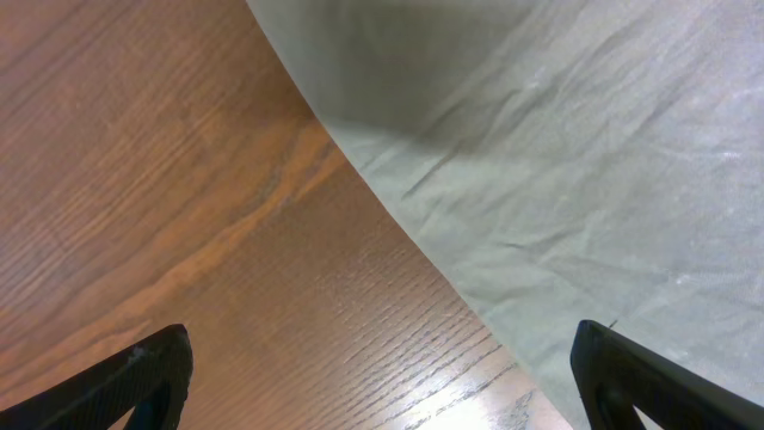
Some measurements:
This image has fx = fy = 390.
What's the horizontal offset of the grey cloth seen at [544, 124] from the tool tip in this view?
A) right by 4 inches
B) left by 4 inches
A) right by 4 inches
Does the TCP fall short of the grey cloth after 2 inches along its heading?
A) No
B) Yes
B) Yes
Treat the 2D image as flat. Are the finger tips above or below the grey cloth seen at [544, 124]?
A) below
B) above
A) below
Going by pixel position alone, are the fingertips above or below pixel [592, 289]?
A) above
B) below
B) below
